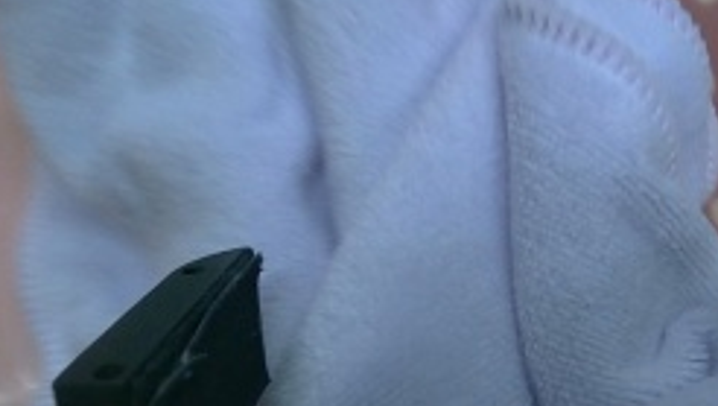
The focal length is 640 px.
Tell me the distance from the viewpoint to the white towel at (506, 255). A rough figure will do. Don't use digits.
eleven centimetres
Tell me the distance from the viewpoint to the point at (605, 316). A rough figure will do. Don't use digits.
nine centimetres
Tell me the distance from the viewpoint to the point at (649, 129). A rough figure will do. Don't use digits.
eleven centimetres
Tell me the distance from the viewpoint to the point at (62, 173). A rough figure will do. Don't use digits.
seventeen centimetres
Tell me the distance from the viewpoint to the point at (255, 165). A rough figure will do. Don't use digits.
fifteen centimetres
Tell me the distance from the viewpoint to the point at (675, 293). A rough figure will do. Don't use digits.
ten centimetres
